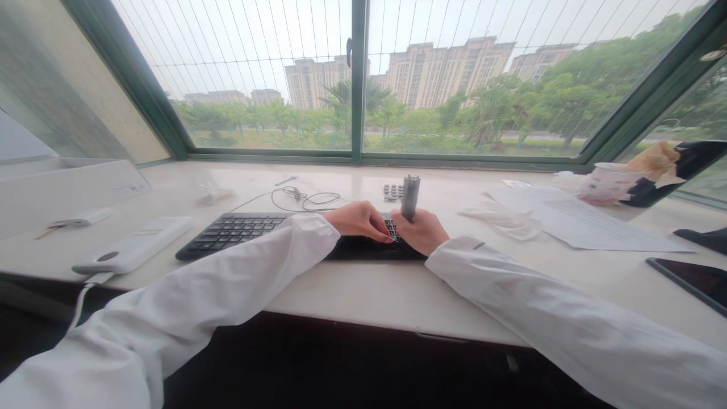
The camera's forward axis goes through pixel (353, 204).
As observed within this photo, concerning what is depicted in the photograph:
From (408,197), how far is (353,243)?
0.135 metres

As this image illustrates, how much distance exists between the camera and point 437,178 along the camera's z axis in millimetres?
674

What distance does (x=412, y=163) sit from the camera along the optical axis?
808mm

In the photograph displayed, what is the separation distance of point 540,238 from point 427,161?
1.889ft

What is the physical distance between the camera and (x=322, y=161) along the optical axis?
0.834 metres

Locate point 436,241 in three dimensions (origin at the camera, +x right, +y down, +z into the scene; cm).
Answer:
(11.8, 7.1, 25.1)

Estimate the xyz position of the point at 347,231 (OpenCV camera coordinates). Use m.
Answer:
(-0.010, 0.059, 0.278)

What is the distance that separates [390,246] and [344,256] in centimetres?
8.1

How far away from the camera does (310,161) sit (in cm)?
84.9

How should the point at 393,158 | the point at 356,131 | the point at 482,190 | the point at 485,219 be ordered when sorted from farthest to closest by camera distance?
the point at 393,158, the point at 356,131, the point at 482,190, the point at 485,219

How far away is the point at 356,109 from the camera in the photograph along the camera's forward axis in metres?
0.658

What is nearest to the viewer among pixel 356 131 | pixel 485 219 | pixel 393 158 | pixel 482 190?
pixel 485 219

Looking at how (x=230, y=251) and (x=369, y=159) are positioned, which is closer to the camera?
(x=230, y=251)

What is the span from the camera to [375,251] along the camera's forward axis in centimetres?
29.8

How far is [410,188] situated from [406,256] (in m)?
0.153

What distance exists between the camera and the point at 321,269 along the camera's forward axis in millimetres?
266

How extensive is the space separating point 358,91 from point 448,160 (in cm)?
51.3

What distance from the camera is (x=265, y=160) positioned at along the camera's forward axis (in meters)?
0.896

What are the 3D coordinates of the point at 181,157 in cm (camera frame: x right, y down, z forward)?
(-95.9, -33.8, 97.3)

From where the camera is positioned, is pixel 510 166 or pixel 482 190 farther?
pixel 510 166

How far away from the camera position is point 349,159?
79.7 centimetres

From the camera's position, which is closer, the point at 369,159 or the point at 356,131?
the point at 356,131

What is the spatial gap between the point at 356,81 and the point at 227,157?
76.9 cm
